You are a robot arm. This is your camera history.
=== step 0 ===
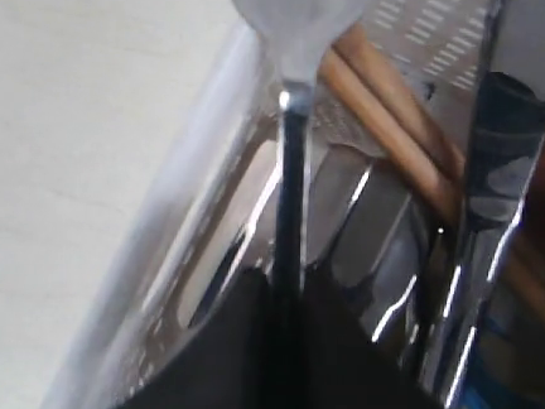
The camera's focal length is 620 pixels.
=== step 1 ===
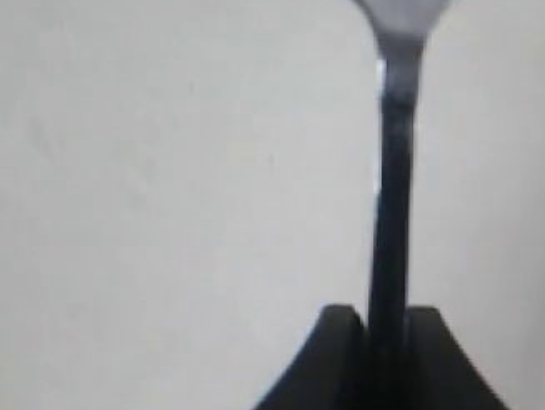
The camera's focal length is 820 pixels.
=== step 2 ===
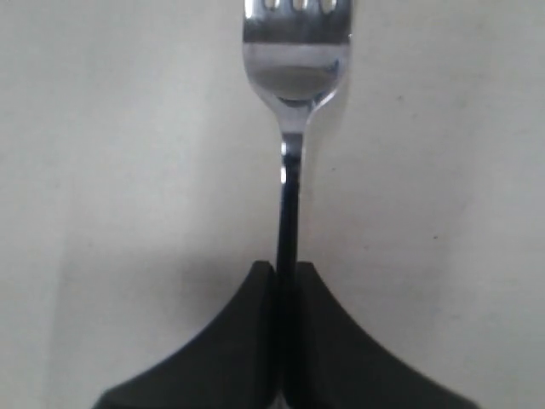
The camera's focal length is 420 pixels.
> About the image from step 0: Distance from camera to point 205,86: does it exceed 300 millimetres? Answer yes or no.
no
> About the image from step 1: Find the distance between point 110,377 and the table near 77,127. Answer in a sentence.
The 3D distance between point 110,377 and the table near 77,127 comes to 117 millimetres.
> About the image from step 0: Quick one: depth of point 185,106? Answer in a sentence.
Along the camera's viewing axis, point 185,106 is 194 millimetres out.
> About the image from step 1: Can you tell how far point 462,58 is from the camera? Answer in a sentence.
From where the picture was taken, point 462,58 is about 356 millimetres away.
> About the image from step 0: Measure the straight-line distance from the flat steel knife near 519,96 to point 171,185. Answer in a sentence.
As the crow flies, the flat steel knife near 519,96 to point 171,185 is 113 millimetres.
